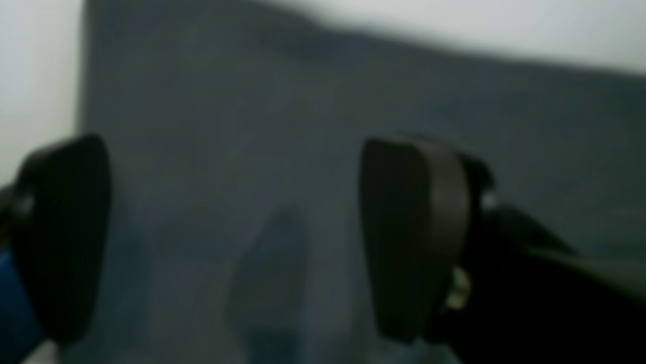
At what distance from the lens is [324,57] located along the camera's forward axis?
0.171 meters

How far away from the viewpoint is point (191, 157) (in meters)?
0.148

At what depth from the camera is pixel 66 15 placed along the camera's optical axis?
0.127 m

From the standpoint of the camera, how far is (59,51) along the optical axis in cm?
12.7

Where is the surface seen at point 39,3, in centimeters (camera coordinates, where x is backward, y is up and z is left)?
(-12.3, 4.8, 7.5)

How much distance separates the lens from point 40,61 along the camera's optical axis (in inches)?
4.88

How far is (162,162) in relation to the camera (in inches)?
5.67

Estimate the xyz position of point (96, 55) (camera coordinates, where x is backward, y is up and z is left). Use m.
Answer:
(-0.133, 0.036, 0.064)

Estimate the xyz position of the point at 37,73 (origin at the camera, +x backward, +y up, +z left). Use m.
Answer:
(-0.124, 0.029, 0.076)

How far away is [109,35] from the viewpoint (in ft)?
0.443

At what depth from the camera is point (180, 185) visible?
0.143 metres

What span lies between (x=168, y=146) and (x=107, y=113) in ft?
0.065

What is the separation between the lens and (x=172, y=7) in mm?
145

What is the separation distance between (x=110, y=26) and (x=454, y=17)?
0.125 m
